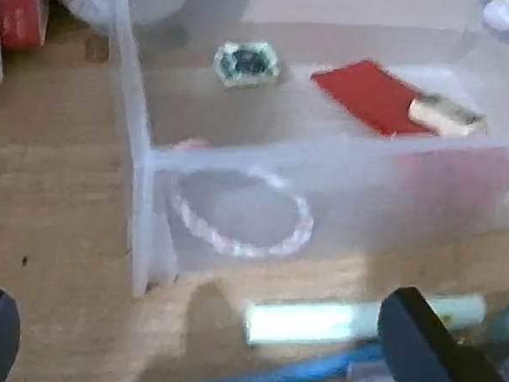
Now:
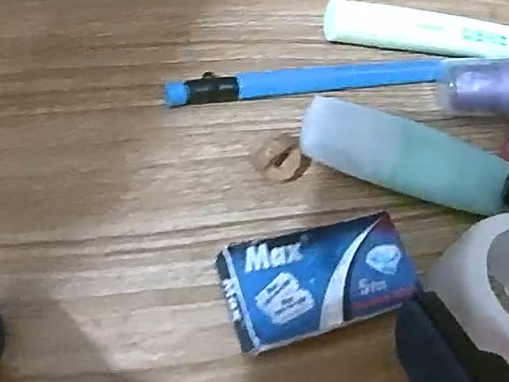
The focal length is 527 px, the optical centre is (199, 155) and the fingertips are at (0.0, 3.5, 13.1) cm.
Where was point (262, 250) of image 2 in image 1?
out of view
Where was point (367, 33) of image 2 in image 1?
[283, 335]
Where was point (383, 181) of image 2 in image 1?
out of view
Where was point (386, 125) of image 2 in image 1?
out of view
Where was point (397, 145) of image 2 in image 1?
out of view
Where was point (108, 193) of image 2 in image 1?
out of view
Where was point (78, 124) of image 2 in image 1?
out of view
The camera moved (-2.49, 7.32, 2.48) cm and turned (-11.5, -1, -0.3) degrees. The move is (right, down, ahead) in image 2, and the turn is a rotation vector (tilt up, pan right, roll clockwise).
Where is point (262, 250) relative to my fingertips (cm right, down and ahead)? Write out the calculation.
In image 1: out of view, so can't triangulate
Estimated depth ≈ 12.7 cm
Right of the camera = (x − centre x) × depth / focal length = (262 − 199) × 12.7 / 527 = 1.5 cm
Down from the camera = (y − centre y) × depth / focal length = (250 − 155) × 12.7 / 527 = 2.3 cm
Offset = (right, down, depth) − fingertips = (1.5, 2.3, 12.7) − (0.0, 3.5, 13.1) = (1.5, -1.2, -0.4) cm
Is that point where the fingertips would close? maybe
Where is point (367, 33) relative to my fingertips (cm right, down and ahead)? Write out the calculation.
In image 1: (283, 335)
Lens distortion: too large to triangulate
Estimated depth ≈ 17.6 cm
Right of the camera ≈ 5.9 cm
Down from the camera ≈ -4.3 cm
Offset = (right, down, depth) − fingertips = (5.9, -4.3, 17.6) − (0.0, 3.5, 13.1) = (5.9, -7.8, 4.5) cm
Is that point where the fingertips would close? no
